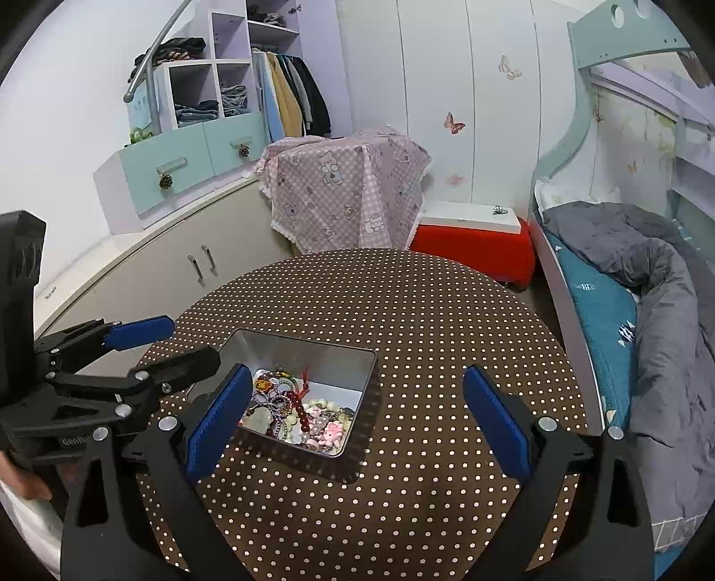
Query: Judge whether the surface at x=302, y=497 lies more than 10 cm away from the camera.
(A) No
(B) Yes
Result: (B)
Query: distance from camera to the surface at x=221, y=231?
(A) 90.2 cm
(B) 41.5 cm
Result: (A)
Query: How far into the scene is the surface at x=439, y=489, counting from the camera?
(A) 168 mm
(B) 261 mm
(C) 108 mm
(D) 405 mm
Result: (A)
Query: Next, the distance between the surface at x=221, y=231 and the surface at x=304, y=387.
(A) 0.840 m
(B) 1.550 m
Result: (A)
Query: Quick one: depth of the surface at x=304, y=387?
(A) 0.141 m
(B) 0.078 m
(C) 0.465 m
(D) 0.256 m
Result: (D)
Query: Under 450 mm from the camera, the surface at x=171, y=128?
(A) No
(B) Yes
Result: (A)
